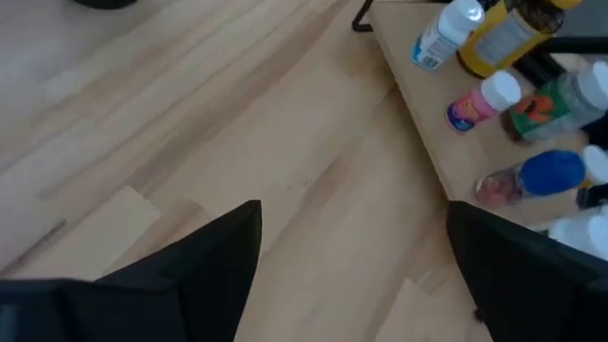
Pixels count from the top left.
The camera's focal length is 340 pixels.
Operator: How far off is the small white bottle at [445, 34] from the fingertips in each gripper direction?
A) left: 4.8 in, up: 2.4 in, forward: 11.9 in
B) left: 4.8 in, down: 2.4 in, forward: 11.9 in
C) right: 4.8 in, up: 2.4 in, forward: 11.9 in
D) right: 4.8 in, down: 2.4 in, forward: 11.9 in
Robot: C) right: 4.8 in, up: 2.4 in, forward: 11.9 in
Operator: How far is the white cap at [604, 89] from the end of the gripper fingers?
A) 1.5 in
B) 3.2 in
C) 14.8 in
D) 6.9 in
Robot: C) 14.8 in
Operator: How much farther forward along the gripper's axis is the pink bottle at [488, 99] than the fingertips?
A) 6.6 in
B) 10.0 in
Robot: B) 10.0 in
Operator: Sideways distance, fingertips to the pink bottle at [488, 99]?
A) right: 6.2 in
B) left: 6.2 in
Robot: A) right: 6.2 in
